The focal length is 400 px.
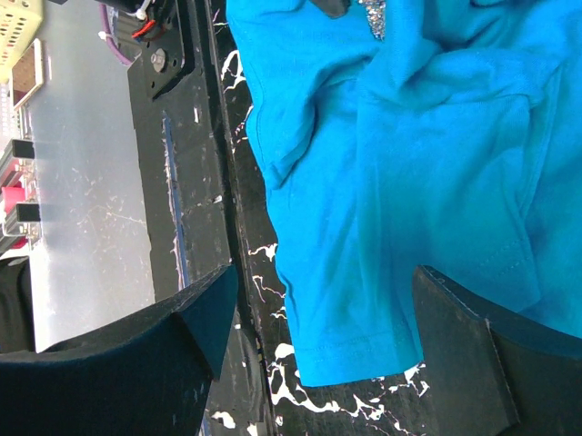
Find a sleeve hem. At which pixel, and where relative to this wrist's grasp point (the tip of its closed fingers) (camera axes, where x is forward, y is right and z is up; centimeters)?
(356, 355), offset (5.5, 2.8, -5.3)

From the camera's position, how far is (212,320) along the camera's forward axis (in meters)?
0.12

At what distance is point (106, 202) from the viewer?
0.46 m

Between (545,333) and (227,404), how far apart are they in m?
0.28

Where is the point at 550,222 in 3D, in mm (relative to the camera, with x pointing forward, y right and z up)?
(137, 97, -1)

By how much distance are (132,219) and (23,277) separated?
1.851 feet

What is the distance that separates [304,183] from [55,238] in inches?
20.50

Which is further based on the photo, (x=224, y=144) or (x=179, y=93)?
(x=179, y=93)

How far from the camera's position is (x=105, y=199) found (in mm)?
467

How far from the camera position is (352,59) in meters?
0.20

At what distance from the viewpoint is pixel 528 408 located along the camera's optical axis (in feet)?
0.20

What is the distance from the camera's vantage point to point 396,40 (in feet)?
0.49

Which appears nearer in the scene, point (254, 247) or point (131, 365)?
point (131, 365)

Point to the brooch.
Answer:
(372, 18)

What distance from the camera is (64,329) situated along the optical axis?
0.58m

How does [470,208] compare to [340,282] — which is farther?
[340,282]

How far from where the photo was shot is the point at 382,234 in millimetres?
178

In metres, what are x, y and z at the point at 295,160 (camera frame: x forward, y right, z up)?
(0.233, 0.003, 0.034)

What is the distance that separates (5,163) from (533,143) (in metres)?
0.83
